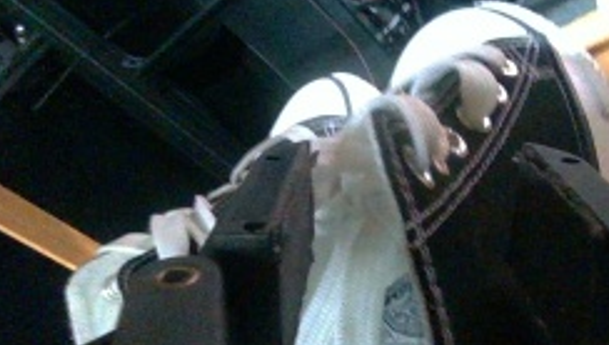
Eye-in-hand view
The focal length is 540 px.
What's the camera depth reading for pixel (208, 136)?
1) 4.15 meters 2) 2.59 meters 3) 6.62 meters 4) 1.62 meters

4)

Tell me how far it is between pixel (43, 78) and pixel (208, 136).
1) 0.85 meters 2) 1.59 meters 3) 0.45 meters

3)

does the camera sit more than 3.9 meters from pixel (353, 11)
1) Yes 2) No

2)

